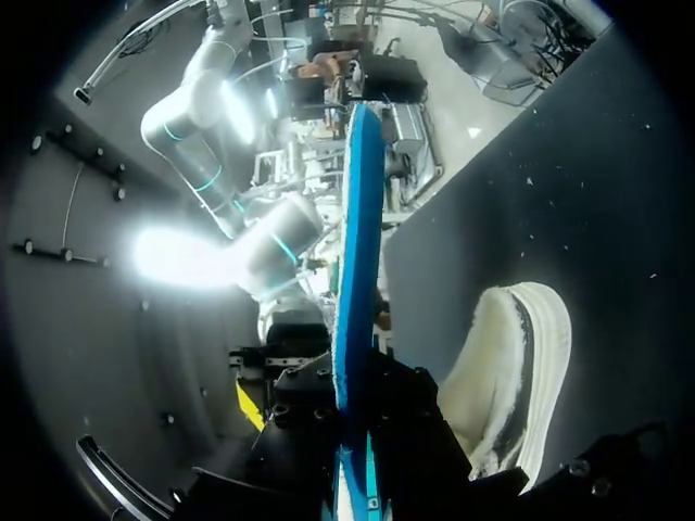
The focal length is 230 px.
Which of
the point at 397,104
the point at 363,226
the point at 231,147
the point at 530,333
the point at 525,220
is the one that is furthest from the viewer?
the point at 231,147

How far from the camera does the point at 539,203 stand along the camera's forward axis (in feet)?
0.418

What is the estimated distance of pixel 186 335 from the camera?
2518 millimetres

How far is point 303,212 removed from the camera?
34.6 cm

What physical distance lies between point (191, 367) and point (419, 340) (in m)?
3.474

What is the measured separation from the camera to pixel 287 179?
5.362 ft

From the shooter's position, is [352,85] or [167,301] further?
[167,301]

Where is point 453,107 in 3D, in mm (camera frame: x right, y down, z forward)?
(683, -1106, 1195)

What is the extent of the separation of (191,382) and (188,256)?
1858mm

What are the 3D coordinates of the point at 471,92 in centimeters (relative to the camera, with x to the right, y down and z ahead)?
(71.2, -106.3, 95.1)

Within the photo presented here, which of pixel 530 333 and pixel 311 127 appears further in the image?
pixel 311 127

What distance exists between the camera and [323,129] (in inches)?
171.88

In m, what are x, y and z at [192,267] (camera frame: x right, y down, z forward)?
(-1.913, -0.003, 2.231)

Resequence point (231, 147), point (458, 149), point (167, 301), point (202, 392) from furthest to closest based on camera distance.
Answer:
point (231, 147), point (202, 392), point (167, 301), point (458, 149)

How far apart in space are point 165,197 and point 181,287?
1.328 metres

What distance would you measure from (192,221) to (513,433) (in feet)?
13.093

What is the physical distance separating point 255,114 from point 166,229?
14.266 feet

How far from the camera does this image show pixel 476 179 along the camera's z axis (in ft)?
0.679

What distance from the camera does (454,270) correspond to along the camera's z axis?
0.282 metres

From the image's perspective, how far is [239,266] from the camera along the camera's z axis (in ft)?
1.073

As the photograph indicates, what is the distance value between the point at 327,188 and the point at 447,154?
2.658 meters

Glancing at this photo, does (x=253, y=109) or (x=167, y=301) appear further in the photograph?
(x=253, y=109)

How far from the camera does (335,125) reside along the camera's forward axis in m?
2.106
